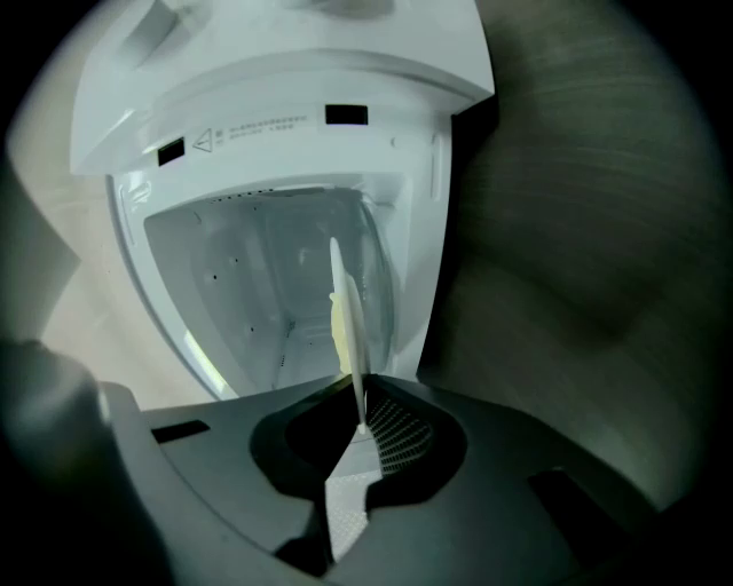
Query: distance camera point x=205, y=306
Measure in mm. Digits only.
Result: 158
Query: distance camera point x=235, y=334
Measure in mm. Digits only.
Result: 207
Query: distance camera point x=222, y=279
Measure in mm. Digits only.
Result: 193
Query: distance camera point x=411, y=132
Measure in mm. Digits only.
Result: 84
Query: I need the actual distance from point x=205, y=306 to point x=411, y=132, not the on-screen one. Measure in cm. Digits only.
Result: 25.6
